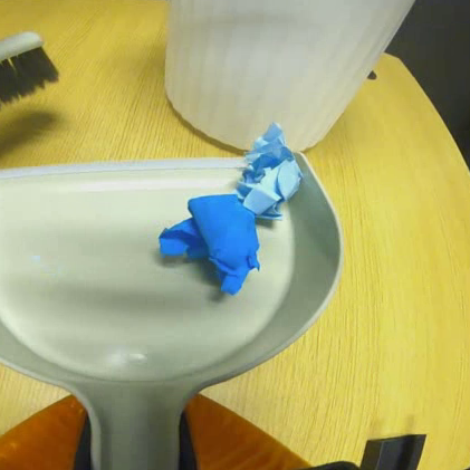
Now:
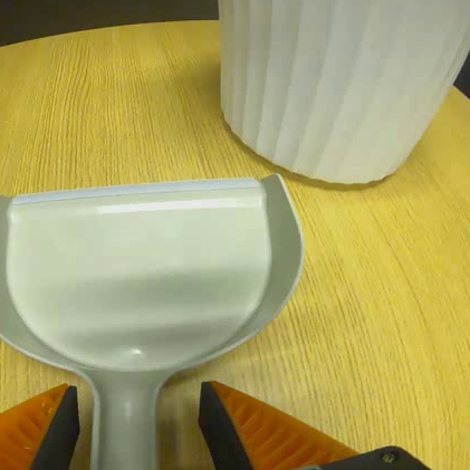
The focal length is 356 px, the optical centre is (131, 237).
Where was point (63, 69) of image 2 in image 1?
[73, 25]
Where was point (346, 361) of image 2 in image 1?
hidden
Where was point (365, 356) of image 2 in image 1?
hidden
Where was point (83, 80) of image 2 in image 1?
[81, 37]
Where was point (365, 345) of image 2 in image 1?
hidden
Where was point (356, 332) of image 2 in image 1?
hidden
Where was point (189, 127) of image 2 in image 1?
[136, 88]
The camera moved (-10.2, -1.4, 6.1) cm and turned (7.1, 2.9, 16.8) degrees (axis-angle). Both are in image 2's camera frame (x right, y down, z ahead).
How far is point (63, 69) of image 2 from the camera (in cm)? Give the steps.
Match in image 1: (73, 25)
Lens distortion: too large to triangulate
Depth by eye ~ 35.7 cm
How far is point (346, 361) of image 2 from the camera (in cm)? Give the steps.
Match in image 1: hidden, so can't triangulate
Depth by eye ~ 16.8 cm
